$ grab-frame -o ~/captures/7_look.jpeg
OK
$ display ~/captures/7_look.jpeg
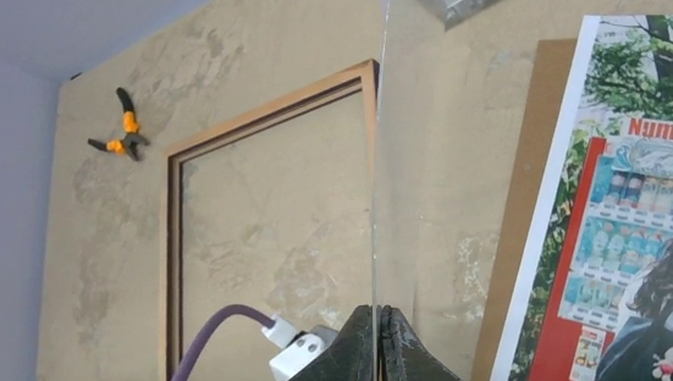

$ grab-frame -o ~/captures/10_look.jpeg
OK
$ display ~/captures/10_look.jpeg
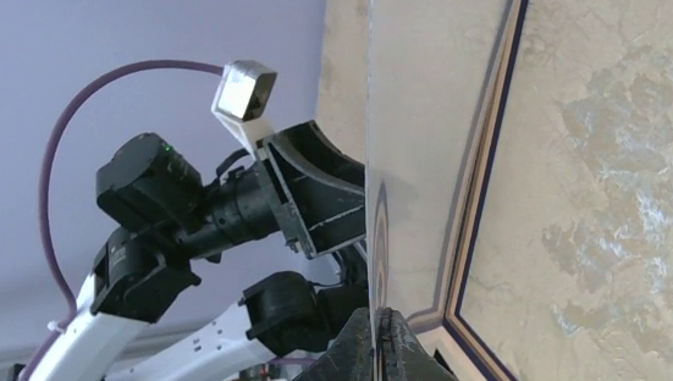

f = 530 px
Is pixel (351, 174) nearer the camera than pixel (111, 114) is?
yes
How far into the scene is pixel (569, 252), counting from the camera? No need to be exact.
About 329 millimetres.
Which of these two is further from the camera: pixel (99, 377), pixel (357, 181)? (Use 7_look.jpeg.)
That's pixel (99, 377).
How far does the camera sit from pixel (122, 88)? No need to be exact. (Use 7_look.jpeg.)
It's roughly 862 millimetres from the lens.
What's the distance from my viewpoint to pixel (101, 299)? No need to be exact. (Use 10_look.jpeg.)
About 468 millimetres.
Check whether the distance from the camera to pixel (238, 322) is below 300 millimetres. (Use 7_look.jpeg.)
no
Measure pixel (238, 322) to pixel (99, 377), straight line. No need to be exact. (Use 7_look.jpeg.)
Looks like 275 millimetres.
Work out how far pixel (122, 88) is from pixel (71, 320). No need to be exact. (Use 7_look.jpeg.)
Roughly 359 millimetres in a straight line.
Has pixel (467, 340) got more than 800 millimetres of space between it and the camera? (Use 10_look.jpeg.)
no
